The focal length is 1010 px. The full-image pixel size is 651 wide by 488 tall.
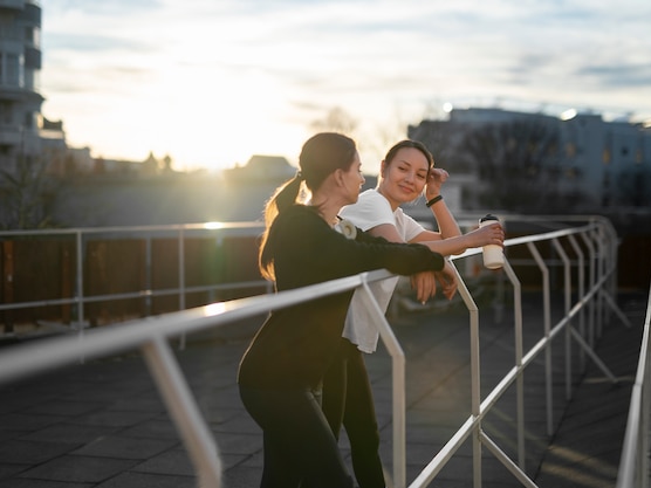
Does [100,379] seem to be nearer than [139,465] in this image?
No

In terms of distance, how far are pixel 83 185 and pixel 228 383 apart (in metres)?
41.2

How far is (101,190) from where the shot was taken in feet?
163

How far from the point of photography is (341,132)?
319 centimetres

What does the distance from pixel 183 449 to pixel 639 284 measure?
1608 cm

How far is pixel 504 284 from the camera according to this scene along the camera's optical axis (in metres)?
18.4

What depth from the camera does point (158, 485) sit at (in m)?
5.16

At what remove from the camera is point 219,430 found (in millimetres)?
6573

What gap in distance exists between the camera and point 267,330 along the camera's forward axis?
2733mm

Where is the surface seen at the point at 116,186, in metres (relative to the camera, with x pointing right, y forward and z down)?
(-10.32, 50.04, -2.83)

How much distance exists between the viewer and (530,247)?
660 centimetres

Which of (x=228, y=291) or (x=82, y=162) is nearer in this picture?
(x=228, y=291)

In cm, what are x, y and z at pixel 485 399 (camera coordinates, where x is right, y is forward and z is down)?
(71, 451, 69)

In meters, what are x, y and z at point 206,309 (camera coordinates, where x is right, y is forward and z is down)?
(-0.21, 1.75, 0.11)

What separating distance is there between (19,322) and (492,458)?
6959 millimetres

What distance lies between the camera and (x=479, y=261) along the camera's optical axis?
11.6 m

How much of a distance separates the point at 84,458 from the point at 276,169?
4342cm

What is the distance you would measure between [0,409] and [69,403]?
0.49 metres

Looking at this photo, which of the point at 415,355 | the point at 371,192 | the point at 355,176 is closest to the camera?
the point at 355,176

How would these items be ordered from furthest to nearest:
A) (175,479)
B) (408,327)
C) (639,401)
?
1. (408,327)
2. (175,479)
3. (639,401)

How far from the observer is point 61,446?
6052mm

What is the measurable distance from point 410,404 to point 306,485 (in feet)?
14.8
